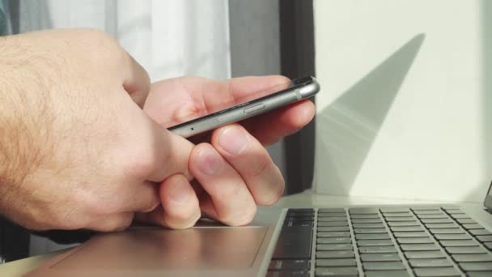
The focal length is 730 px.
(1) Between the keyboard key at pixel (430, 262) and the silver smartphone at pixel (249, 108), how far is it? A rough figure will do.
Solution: The distance separating the silver smartphone at pixel (249, 108) and the keyboard key at pixel (430, 262) is roughly 6 in.
